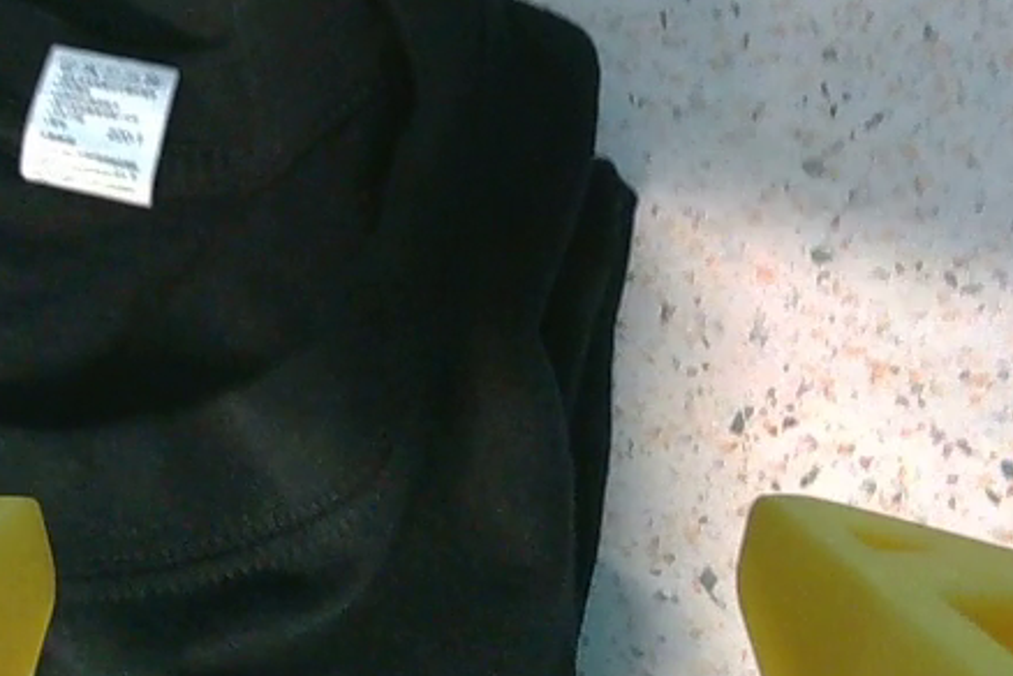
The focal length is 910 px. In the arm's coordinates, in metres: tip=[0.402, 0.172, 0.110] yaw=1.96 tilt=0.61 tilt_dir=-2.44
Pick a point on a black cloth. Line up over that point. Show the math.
Black cloth: pixel (297, 399)
Going straight down, the gripper lands at: (480, 435)
Error right in the image: about -0.035 m
Error up in the image: about 0.007 m
Image right, in the arm's axes = (cos(yaw), sin(yaw)) = (cos(1.96), sin(1.96)) = (-0.379, 0.925)
Image up, in the arm's axes = (-sin(yaw), cos(yaw)) = (-0.925, -0.379)
Move = error right * image right + error up * image up = -0.035 * (-0.379, 0.925) + 0.007 * (-0.925, -0.379) = (0.007, -0.035) m
Target = tip + move = (0.402, 0.172) + (0.007, -0.035) = (0.409, 0.137) m
Length of the move = sqrt(0.007^2 + (-0.035)^2) = 0.036 m
Lined up before the move (within 0.02 m)? 0.036 >= 0.02, so no
